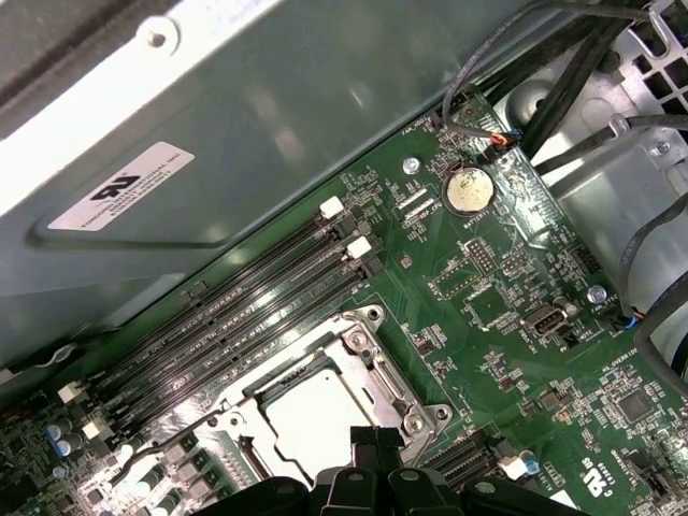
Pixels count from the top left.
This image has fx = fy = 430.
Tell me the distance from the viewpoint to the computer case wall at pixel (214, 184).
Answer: 120 millimetres
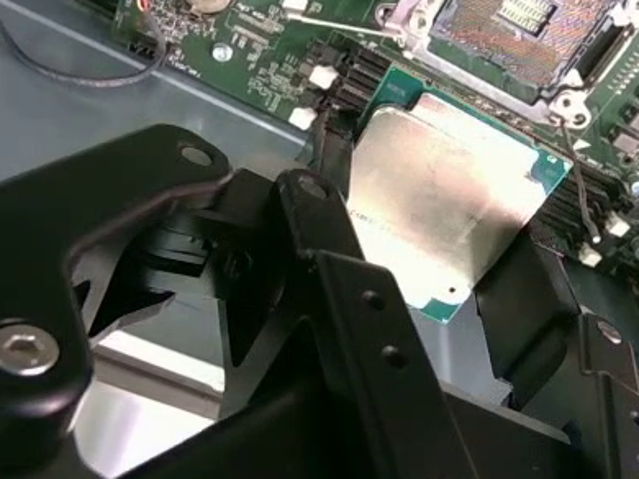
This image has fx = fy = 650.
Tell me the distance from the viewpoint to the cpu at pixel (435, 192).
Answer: 148 millimetres
